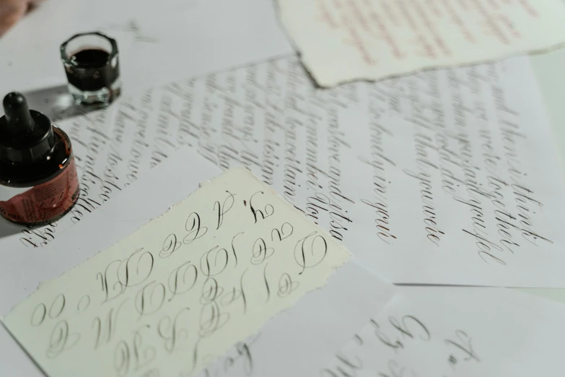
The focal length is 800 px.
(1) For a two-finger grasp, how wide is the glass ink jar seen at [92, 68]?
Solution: 33 millimeters
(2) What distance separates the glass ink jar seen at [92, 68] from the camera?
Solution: 483 millimeters
